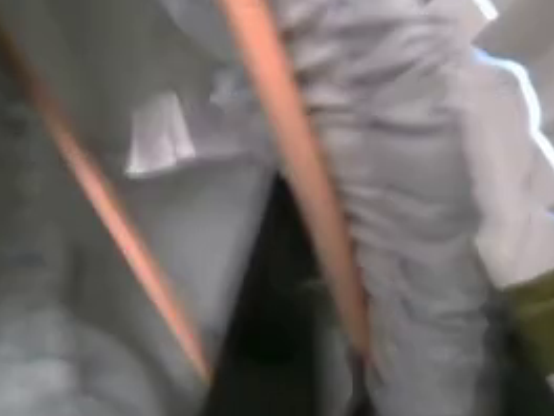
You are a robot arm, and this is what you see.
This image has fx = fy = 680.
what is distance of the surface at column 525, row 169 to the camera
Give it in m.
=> approx. 1.45 m
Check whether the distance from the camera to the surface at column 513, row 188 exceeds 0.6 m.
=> yes
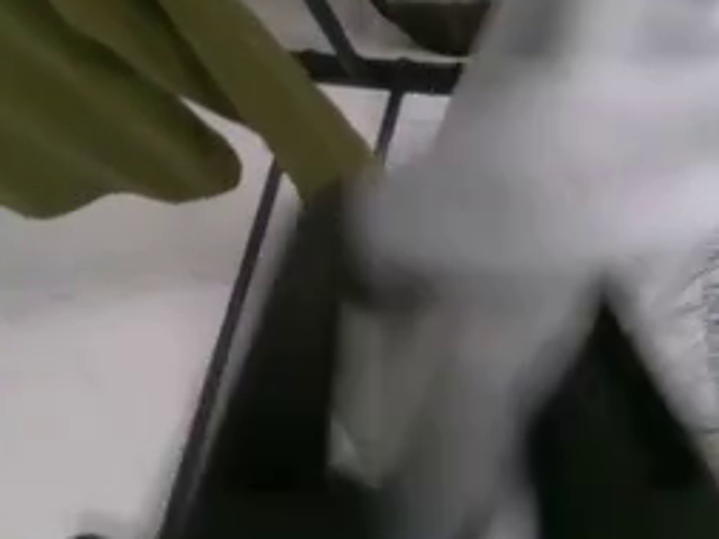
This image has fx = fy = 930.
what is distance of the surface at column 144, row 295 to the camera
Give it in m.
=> approx. 1.30 m
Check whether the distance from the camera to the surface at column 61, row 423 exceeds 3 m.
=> no
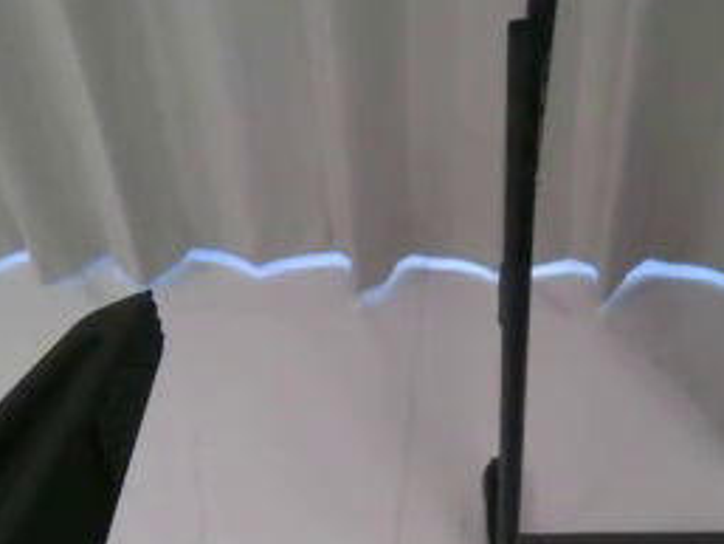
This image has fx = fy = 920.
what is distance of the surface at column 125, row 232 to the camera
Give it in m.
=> approx. 1.58 m
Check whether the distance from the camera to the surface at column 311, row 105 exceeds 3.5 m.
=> no
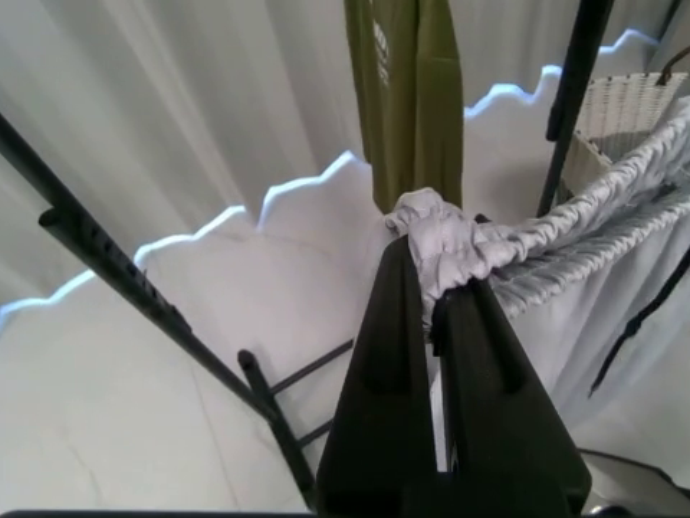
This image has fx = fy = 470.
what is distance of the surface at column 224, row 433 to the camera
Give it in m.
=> approx. 1.07 m
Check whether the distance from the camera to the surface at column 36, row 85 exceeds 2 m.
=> no
